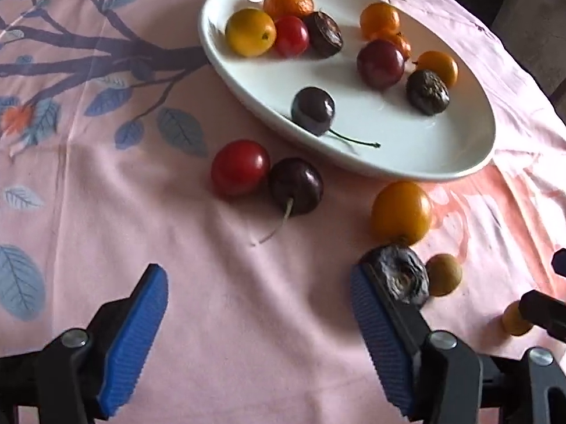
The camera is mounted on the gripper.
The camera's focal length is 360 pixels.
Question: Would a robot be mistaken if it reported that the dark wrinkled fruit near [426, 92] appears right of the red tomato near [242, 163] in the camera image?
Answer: No

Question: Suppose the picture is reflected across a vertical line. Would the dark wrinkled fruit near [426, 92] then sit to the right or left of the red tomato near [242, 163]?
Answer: Left

